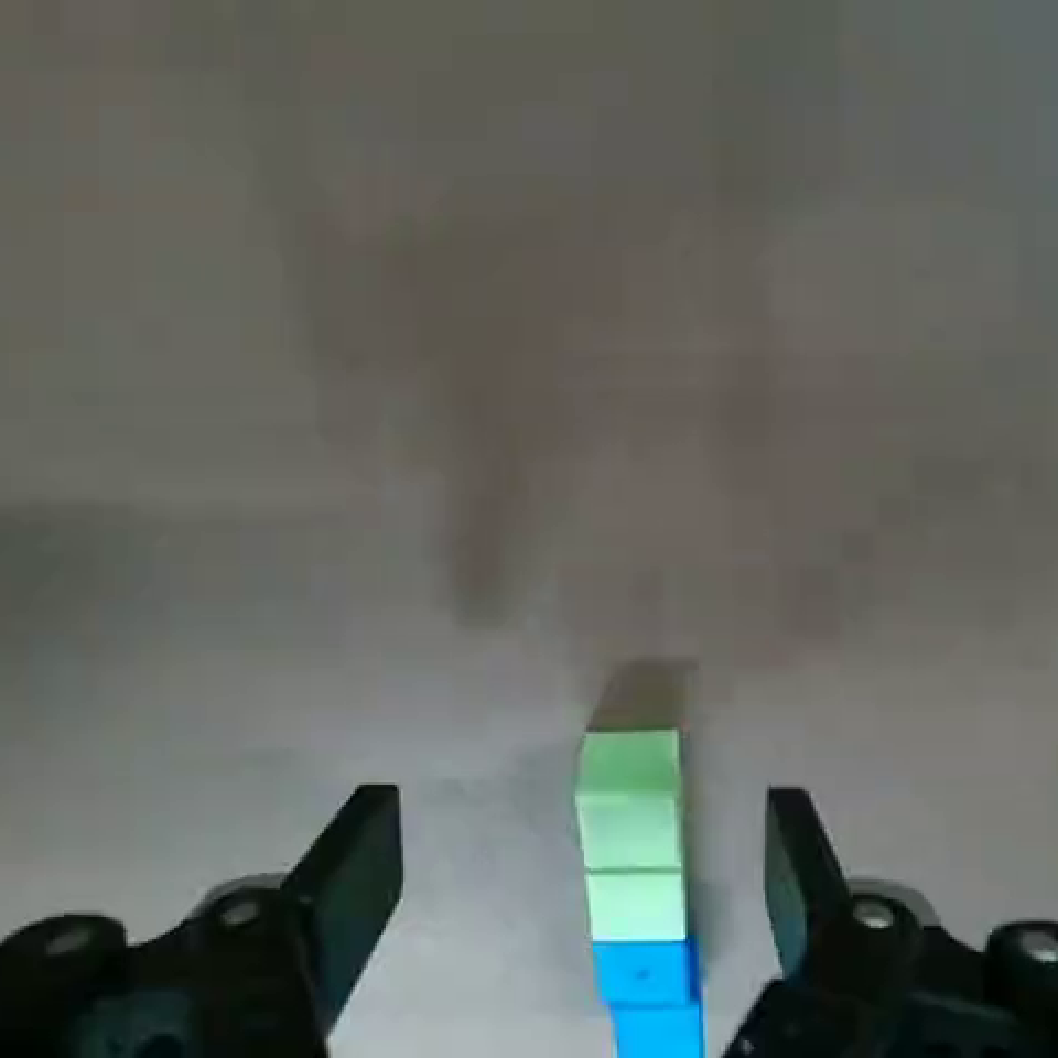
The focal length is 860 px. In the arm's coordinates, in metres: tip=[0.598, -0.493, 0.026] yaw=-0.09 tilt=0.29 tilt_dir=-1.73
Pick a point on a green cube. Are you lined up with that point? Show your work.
Green cube: pixel (633, 818)
Going straight down, the gripper lands at: (588, 802)
Error right in the image ≈ 0.008 m
Error up in the image ≈ -0.003 m
Image right, in the arm's axes = (cos(yaw), sin(yaw)) = (cos(-0.09), sin(-0.09)) = (0.996, -0.090)
Image up, in the arm's axes = (-sin(yaw), cos(yaw)) = (0.090, 0.996)
Move = error right × image right + error up × image up = 0.008 × (0.996, -0.090) + (-0.003) × (0.090, 0.996) = (0.008, -0.004) m
New position = tip + move = (0.598, -0.493) + (0.008, -0.004) = (0.606, -0.497) m
Length of the move = √(0.008² + (-0.004)²) = 0.009 m
Lined up (within 0.02 m)? 0.009 < 0.02, so yes
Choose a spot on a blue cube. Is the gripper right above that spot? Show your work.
Blue cube: pixel (646, 979)
Going straight down, the gripper lands at: (588, 802)
Error right in the image ≈ 0.010 m
Error up in the image ≈ -0.047 m
Image right, in the arm's axes = (cos(yaw), sin(yaw)) = (cos(-0.09), sin(-0.09)) = (0.996, -0.090)
Image up, in the arm's axes = (-sin(yaw), cos(yaw)) = (0.090, 0.996)
Move = error right × image right + error up × image up = 0.010 × (0.996, -0.090) + (-0.047) × (0.090, 0.996) = (0.006, -0.048) m
New position = tip + move = (0.598, -0.493) + (0.006, -0.048) = (0.604, -0.541) m
Length of the move = √(0.006² + (-0.048)²) = 0.048 m
Lined up (within 0.02 m)? 0.048 ≥ 0.02, so no
